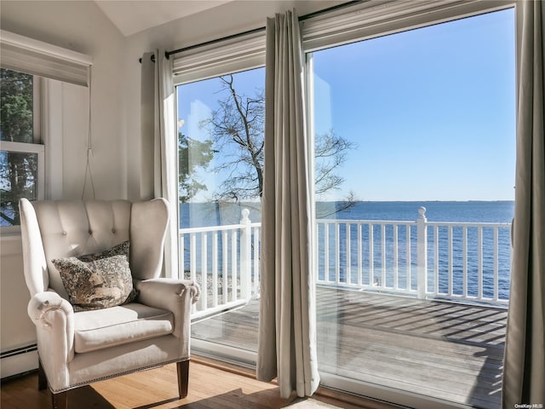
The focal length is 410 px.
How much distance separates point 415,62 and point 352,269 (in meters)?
1.20

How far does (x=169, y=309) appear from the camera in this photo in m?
2.32

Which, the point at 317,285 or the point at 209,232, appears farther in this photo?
the point at 209,232

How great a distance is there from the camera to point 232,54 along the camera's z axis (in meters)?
2.76

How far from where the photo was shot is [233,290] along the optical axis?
2.88 m

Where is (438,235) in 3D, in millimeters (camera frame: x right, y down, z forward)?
(866, 163, 2160)

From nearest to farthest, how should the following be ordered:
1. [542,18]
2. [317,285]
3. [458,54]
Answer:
[542,18]
[458,54]
[317,285]

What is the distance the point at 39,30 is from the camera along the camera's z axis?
2.79 metres

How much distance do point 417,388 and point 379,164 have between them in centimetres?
123

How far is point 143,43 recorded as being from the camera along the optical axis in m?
3.22

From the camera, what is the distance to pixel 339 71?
2.44 metres

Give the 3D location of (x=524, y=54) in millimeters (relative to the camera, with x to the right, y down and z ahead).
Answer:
(1089, -647, 1787)

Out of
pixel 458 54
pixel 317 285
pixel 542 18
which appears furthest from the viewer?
pixel 317 285

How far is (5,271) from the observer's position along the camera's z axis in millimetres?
2613

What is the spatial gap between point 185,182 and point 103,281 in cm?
104

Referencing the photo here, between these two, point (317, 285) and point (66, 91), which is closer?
point (317, 285)

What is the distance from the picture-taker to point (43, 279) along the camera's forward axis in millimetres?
2299

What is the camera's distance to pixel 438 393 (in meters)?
2.16

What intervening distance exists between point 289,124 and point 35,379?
7.33ft

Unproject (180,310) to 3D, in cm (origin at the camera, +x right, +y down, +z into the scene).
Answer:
(-51, 59, 229)

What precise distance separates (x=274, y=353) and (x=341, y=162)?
1.20 meters

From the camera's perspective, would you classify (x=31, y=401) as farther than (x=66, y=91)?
No

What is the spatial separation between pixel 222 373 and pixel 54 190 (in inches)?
67.4
